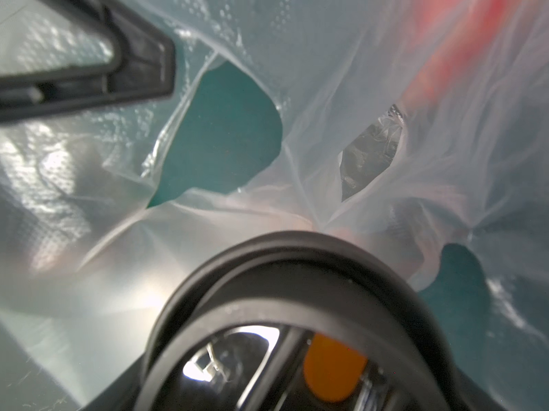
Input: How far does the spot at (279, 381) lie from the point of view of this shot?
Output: 6 cm
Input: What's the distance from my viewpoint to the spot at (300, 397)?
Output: 6 cm
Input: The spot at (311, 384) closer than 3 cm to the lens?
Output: nope
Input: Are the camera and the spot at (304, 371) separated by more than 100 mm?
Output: nope
